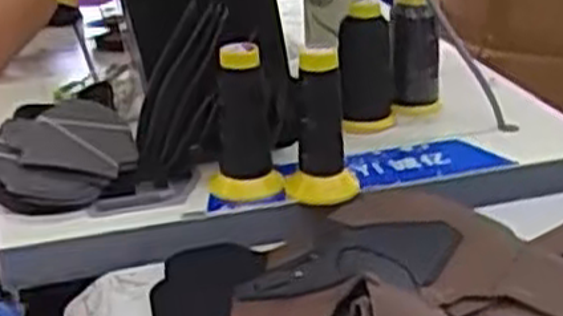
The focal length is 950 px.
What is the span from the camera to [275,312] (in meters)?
0.600

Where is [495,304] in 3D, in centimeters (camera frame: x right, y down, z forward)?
(14.4, 9.9, 62.7)

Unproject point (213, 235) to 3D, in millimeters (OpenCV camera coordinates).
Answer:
(-50, 58, 713)

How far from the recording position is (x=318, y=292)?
0.599 m

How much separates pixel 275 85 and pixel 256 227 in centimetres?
14.6

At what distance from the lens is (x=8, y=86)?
1.014m

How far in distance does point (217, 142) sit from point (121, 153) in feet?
0.294

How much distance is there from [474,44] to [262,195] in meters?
1.398

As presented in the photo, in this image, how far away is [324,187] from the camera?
75.6cm

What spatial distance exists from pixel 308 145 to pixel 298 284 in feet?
0.485

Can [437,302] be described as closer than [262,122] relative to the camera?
Yes

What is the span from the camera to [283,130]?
2.670 feet

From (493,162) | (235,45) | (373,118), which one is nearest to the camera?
(235,45)

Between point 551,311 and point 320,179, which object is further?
point 320,179

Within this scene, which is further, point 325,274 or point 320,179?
point 320,179

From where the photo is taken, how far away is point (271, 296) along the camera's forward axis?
62.0 centimetres

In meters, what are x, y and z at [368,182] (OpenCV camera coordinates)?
(0.073, 0.021, 0.797)

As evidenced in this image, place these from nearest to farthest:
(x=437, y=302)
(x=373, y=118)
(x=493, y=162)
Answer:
(x=437, y=302) → (x=493, y=162) → (x=373, y=118)

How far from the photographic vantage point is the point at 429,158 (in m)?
0.820

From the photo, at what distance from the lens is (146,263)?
700mm

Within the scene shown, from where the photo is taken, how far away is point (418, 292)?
0.610 m

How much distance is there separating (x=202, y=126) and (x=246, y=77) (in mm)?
60

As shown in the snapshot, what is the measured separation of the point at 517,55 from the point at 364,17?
128.1 cm
